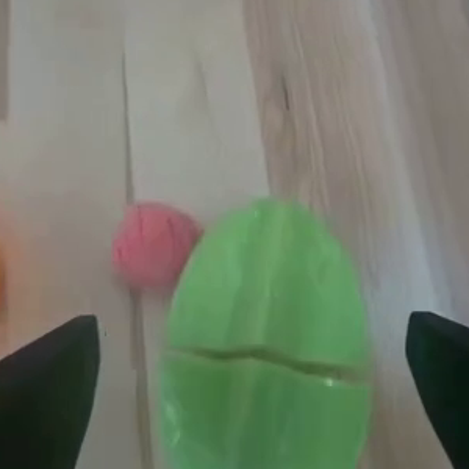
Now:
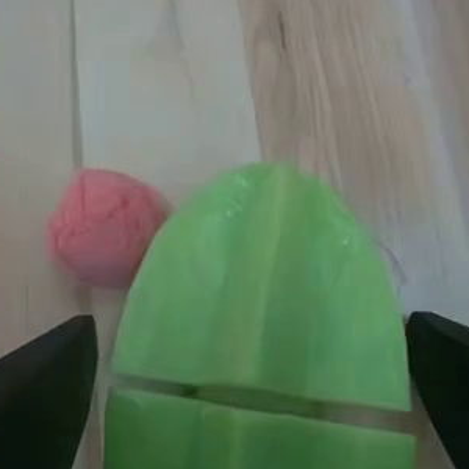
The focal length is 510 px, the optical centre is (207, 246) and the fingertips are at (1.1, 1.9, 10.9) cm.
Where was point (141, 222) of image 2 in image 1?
[182, 241]
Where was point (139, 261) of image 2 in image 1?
[181, 270]
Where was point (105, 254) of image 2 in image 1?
[156, 264]
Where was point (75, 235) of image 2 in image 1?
[134, 252]
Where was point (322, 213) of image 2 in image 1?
[311, 235]
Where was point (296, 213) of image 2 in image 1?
[292, 236]
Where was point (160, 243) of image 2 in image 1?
[196, 256]
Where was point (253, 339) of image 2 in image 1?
[262, 322]
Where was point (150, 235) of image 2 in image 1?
[189, 249]
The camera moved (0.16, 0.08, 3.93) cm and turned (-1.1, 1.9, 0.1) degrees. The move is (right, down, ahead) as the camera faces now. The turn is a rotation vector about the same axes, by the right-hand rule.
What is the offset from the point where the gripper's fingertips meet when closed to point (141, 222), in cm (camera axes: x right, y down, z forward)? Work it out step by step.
Match in image 1: (182, 241)
Lens distortion: small
Without the rotation = (182, 241) rotated by (1.1, -1.9, -0.1) degrees = (165, 231)
Shift in x = 165 − 141 = 24 px
Pixels from centre = 165 − 207 = -42 px
Depth = (focal length × move right − pixels from centre × move ahead) ÷ shift = (510 × 0.16 − (-42) × 3.93) ÷ 24 = (81.6 − (-165.06)) ÷ 24 = 246.66 ÷ 24 = 10.3 cm
Right of the camera = (x − centre x) × depth ÷ focal length = (141 − 207) × 10.3 ÷ 510 = -1.3 cm
Down from the camera = (y − centre y) × depth ÷ focal length = (222 − 246) × 10.3 ÷ 510 = -0.5 cm
From the fingertips = (right, down, depth) − fingertips = (-1.3, -0.5, 10.3) − (1.1, 1.9, 10.9) = (-2.4, -2.4, -0.6) cm
Is that point where the fingertips would close? no
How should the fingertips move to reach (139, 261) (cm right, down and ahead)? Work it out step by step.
Match in image 1: (181, 270)
Lens distortion: small
Without the rotation = (181, 270) rotated by (1.1, -1.9, -0.1) degrees = (164, 260)
Shift in x = 164 − 139 = 25 px
Pixels from centre = 164 − 207 = -43 px
Depth = (focal length × move right − pixels from centre × move ahead) ÷ shift = (510 × 0.16 − (-43) × 3.93) ÷ 25 = (81.6 − (-168.99)) ÷ 25 = 250.59 ÷ 25 = 10.0 cm
Right of the camera = (x − centre x) × depth ÷ focal length = (139 − 207) × 10.0 ÷ 510 = -1.3 cm
Down from the camera = (y − centre y) × depth ÷ focal length = (261 − 246) × 10.0 ÷ 510 = 0.3 cm
From the fingertips = (right, down, depth) − fingertips = (-1.3, 0.3, 10.0) − (1.1, 1.9, 10.9) = (-2.4, -1.6, -0.9) cm
Is that point where the fingertips would close? maybe
